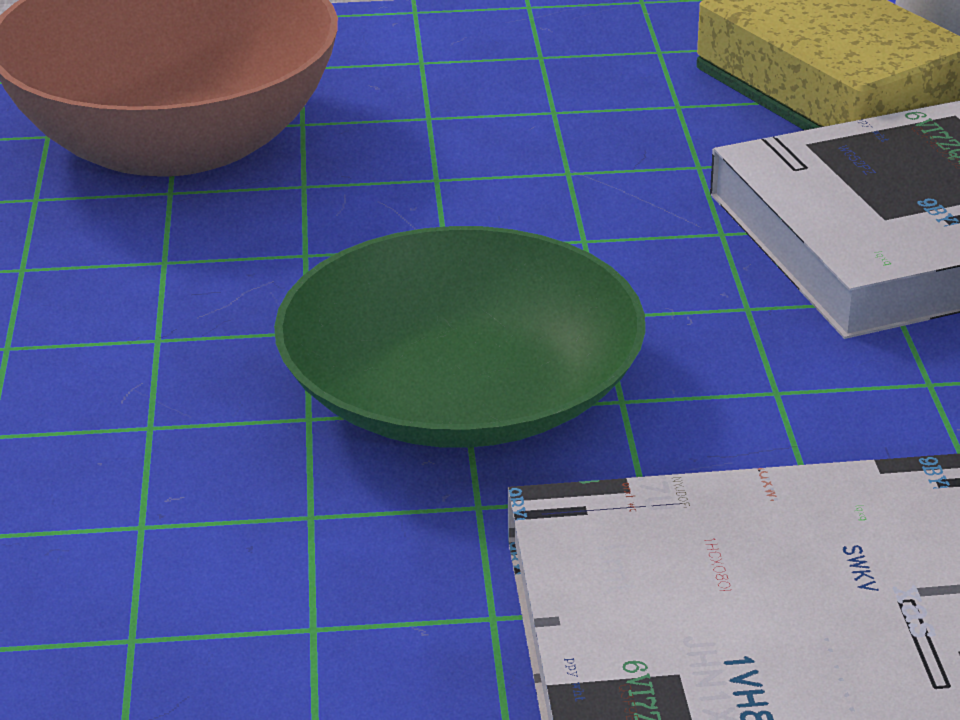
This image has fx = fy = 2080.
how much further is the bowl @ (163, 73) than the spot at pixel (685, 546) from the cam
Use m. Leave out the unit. 0.306
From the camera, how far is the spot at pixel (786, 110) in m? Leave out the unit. 0.932
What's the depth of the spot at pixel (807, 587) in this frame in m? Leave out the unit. 0.635
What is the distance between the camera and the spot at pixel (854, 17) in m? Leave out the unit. 0.942
